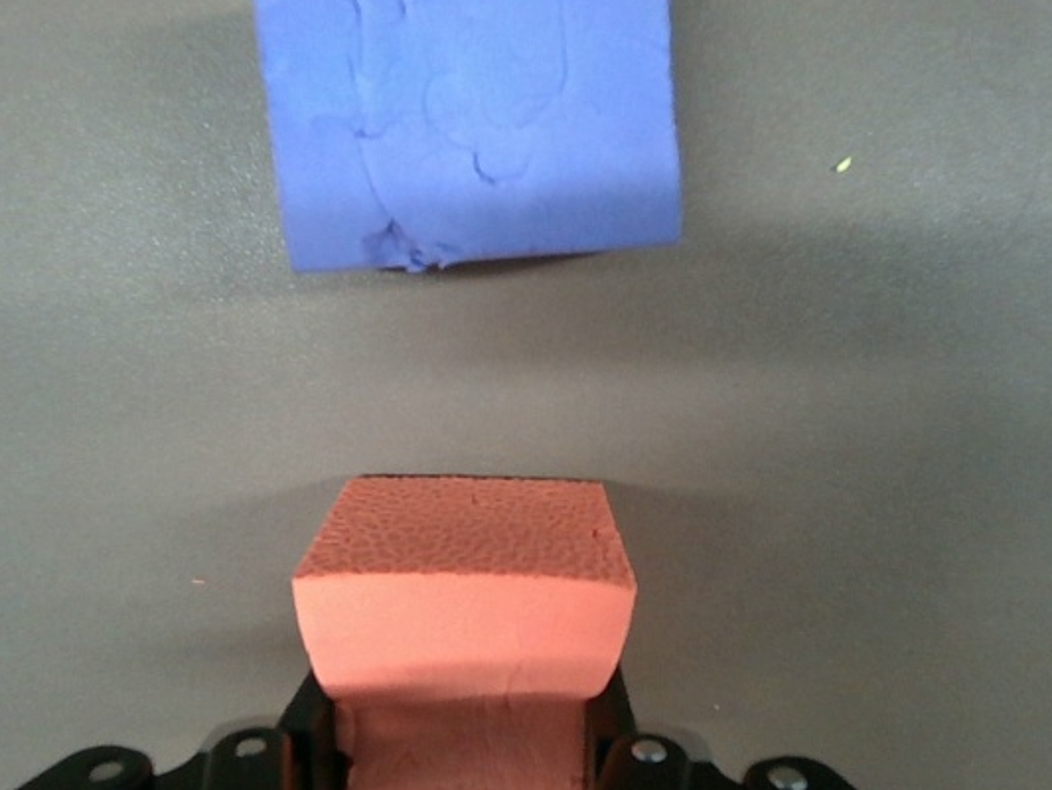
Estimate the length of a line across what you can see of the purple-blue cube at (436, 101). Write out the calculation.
True size ≈ 5.9 cm
Edges: (269, 111), (673, 87)
Apparent size = √((673 − 269)² + (111 − 87)²) = 405 px
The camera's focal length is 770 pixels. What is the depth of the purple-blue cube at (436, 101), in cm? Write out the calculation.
Depth = focal length × true size ÷ apparent size = 770 × 5.9 ÷ 405 = 11.2 cm
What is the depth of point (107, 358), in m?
0.180
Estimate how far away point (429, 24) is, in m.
0.109
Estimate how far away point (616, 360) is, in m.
0.180
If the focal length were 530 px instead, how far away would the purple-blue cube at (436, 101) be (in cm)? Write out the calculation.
Depth = focal length × true size ÷ apparent size = 530 × 5.9 ÷ 405 = 7.7 cm
